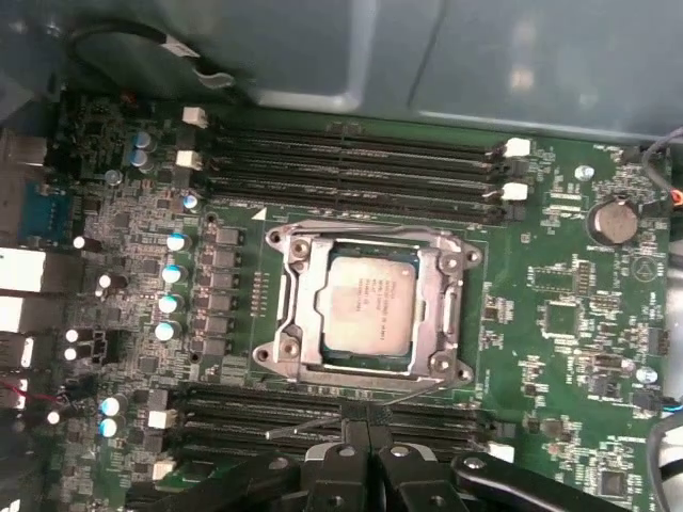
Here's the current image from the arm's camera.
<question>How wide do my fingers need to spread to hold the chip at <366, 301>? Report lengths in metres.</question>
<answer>My estimate is 0.044 metres.</answer>
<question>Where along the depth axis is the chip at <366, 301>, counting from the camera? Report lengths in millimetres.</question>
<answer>Close to 195 millimetres.</answer>
